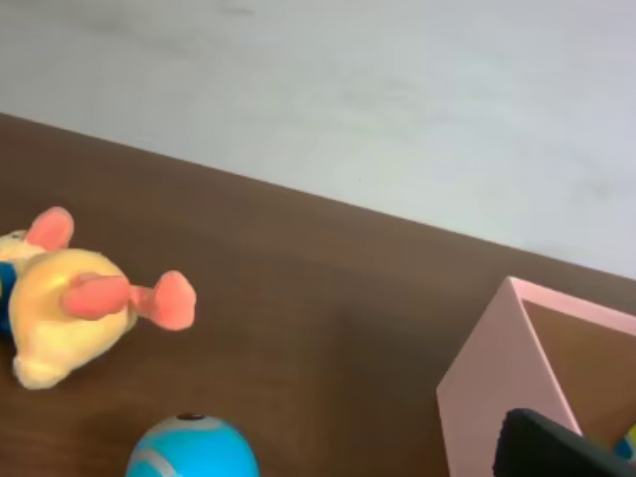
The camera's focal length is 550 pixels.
If this photo were flipped left to right, would the blue ball appear to the left or right of the yellow plush toy?
Answer:
left
If the camera rolled a half turn around its lens axis, which side of the image would the blue ball be on, right or left?
Answer:
right
Suppose two copies of the yellow plush toy slid sideways at the same speed in opposite directions. Which way, left or right, is the one that exits the photo first going?
Answer:
left
Reading the image from its top edge downward, does the blue ball come before the yellow plush toy?
Answer:
no
